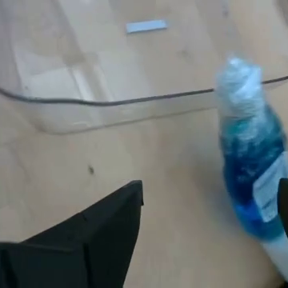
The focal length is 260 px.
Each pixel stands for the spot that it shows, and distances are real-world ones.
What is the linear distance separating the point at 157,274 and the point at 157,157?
0.105 meters

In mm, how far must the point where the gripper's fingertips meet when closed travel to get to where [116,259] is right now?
47

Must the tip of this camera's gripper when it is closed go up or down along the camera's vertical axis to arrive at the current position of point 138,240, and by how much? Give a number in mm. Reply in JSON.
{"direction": "down", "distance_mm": 67}

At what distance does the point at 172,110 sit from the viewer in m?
0.266

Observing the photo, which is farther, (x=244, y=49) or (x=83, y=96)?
(x=244, y=49)

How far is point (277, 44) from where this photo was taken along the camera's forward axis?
12.80 inches

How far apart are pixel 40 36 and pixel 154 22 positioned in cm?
11.4

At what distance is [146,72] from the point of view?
0.875 feet

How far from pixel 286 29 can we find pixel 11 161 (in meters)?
0.366

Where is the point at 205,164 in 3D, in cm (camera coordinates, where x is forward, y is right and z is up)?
(26.3, 6.4, -2.1)

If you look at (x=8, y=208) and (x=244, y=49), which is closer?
(x=8, y=208)

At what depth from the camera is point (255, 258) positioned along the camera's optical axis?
10.04 inches

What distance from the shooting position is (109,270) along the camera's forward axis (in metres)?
0.074

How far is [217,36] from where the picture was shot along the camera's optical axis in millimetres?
301

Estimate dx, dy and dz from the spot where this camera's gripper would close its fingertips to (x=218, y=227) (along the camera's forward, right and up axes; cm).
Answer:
(14.6, 4.8, -6.6)

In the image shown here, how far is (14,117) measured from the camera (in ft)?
0.746

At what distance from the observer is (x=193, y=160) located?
26.1cm

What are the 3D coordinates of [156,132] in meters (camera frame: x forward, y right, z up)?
(0.257, 0.013, 0.011)

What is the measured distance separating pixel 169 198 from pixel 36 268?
0.208 meters

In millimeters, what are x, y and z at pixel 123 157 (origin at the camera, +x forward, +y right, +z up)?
(244, -18, -12)

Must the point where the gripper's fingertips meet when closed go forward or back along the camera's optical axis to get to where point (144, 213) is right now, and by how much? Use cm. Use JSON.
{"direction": "forward", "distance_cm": 13.2}

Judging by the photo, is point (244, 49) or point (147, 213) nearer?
point (147, 213)

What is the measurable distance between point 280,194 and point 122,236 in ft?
0.205

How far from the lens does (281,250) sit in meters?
0.208

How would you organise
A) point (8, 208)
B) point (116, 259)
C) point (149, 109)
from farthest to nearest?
1. point (149, 109)
2. point (8, 208)
3. point (116, 259)

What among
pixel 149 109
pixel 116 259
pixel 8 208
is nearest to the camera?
pixel 116 259
